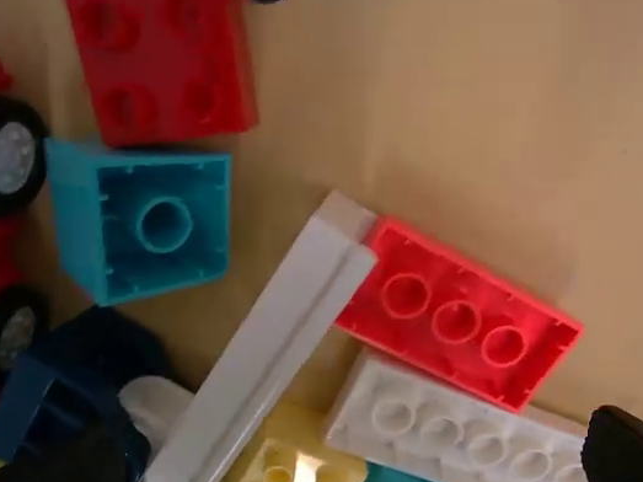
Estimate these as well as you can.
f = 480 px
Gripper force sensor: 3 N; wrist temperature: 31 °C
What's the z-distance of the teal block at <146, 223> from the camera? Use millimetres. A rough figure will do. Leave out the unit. 112
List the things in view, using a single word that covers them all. Toys
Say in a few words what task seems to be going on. Picking up or sorting plastic bricks
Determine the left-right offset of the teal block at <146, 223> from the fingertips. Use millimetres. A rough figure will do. 49 to the left
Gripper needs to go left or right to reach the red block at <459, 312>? right
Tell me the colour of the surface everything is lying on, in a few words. Light brown or tan
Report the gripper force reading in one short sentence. The gripper force reading is 3 N.
